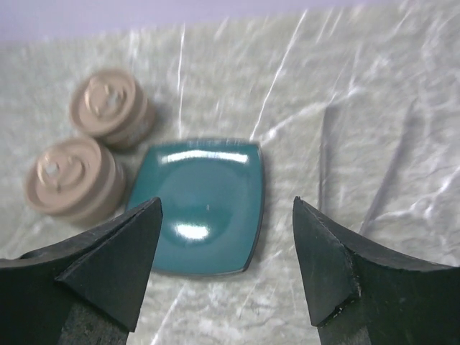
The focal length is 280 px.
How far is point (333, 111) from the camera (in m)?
0.407
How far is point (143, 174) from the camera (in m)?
0.402
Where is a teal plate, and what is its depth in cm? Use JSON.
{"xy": [206, 182], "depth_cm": 38.1}
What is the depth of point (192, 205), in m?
0.371
